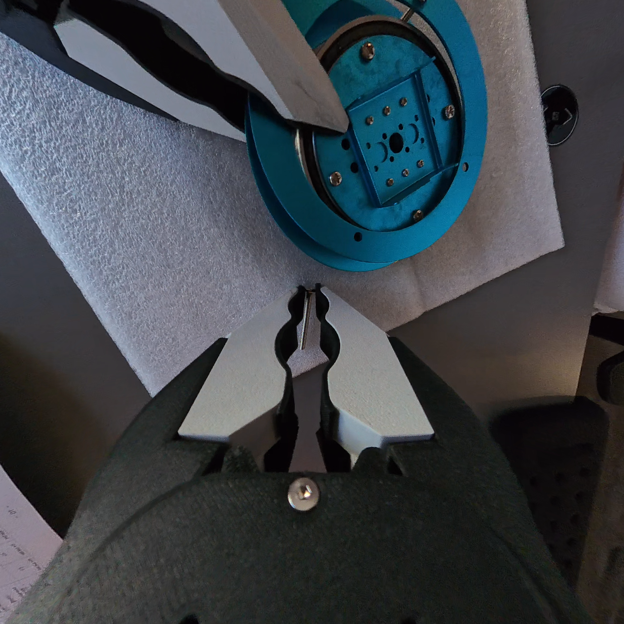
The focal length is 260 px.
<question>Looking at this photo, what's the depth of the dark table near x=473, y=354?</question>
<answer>19.1 centimeters</answer>
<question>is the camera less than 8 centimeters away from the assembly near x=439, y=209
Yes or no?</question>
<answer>no</answer>
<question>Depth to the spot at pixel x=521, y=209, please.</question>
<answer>17.4 centimeters</answer>
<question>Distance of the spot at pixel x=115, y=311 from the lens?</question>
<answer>13.9 centimeters</answer>
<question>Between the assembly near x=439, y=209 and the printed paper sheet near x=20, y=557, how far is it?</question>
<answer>29.6 centimeters</answer>
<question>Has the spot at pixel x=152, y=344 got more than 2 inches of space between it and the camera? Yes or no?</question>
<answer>yes</answer>
